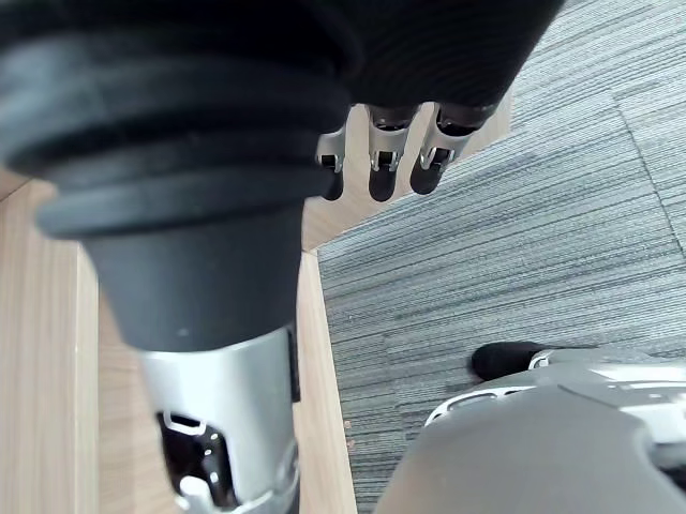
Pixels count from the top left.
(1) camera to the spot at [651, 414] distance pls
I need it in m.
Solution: Roughly 0.07m
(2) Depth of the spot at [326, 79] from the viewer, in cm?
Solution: Roughly 6cm
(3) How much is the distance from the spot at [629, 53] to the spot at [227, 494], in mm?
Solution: Roughly 869mm
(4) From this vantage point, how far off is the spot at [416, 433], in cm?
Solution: Roughly 59cm
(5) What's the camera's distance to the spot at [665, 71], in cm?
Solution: Roughly 54cm
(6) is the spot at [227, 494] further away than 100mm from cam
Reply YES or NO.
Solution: NO
